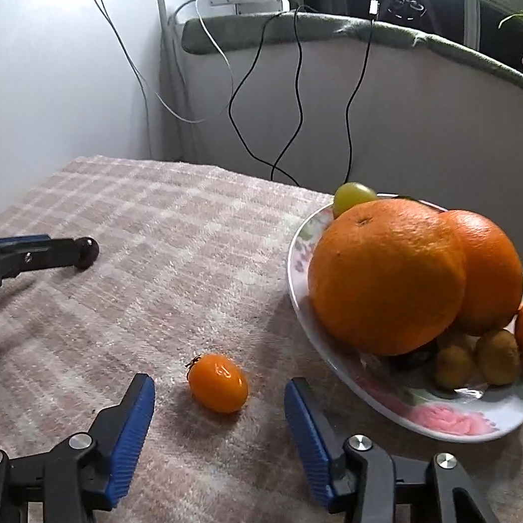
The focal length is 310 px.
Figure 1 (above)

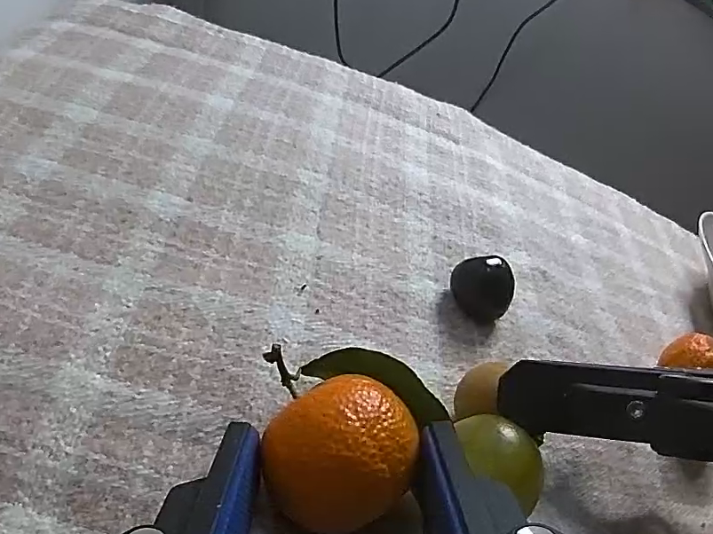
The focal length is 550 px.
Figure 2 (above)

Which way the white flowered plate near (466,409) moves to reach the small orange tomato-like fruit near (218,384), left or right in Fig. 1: left.
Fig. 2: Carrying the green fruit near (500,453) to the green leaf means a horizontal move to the left in the frame.
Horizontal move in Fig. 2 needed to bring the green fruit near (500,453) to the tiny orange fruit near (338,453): left.
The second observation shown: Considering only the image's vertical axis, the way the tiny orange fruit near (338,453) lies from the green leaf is down.
